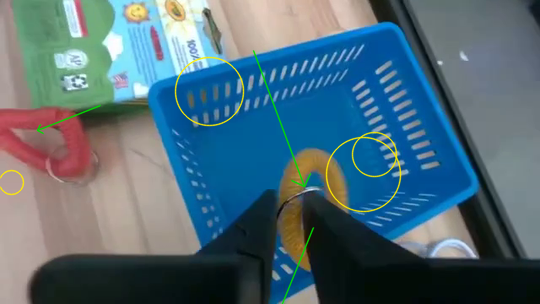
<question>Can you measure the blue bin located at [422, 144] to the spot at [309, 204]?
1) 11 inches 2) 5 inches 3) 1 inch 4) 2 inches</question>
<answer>2</answer>
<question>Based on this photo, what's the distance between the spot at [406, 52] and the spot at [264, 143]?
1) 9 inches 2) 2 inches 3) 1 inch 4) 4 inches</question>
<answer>4</answer>
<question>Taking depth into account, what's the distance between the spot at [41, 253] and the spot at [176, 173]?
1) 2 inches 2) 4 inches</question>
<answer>2</answer>
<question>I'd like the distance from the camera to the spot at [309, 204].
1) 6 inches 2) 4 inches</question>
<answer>2</answer>
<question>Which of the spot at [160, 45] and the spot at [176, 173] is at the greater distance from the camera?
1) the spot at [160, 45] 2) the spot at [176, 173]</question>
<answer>1</answer>
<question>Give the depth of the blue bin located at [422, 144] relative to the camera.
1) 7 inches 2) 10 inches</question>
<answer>1</answer>
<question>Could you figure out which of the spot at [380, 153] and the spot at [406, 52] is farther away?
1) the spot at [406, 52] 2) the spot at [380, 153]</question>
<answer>2</answer>
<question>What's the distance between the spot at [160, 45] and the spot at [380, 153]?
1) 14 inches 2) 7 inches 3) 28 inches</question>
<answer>2</answer>
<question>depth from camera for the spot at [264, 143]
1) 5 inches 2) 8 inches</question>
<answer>2</answer>
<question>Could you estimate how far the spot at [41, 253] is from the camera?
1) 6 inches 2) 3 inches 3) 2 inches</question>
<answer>1</answer>
